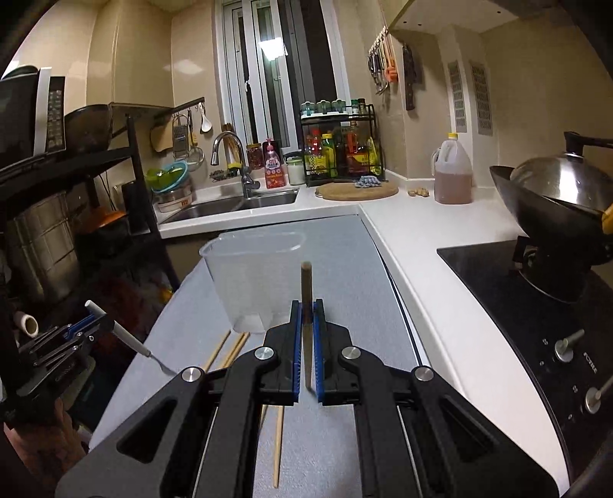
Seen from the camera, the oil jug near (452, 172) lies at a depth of 0.64 m.
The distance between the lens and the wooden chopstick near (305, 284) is 0.12 m.
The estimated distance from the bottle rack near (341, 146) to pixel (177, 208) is 0.99 m.
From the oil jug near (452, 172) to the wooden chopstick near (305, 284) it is 0.76 m.
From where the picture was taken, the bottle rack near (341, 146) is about 1.15 m away.
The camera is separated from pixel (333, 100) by 1.19 m.
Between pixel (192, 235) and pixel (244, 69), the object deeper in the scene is pixel (244, 69).
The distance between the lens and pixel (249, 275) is 0.32 m.
